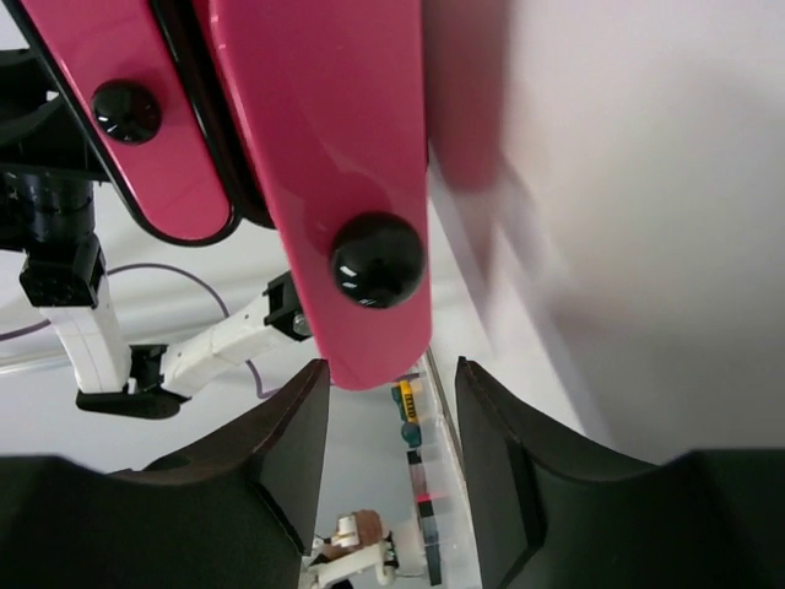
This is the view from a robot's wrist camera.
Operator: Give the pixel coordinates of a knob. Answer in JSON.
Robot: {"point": [377, 259]}
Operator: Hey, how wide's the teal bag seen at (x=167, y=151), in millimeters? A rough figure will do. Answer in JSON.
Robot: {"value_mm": null}
